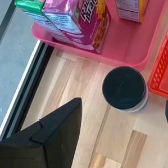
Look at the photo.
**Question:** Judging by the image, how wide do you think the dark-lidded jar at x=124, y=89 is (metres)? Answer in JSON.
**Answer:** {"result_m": 0.046}

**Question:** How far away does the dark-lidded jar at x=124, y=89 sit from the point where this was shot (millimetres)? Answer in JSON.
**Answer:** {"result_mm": 183}

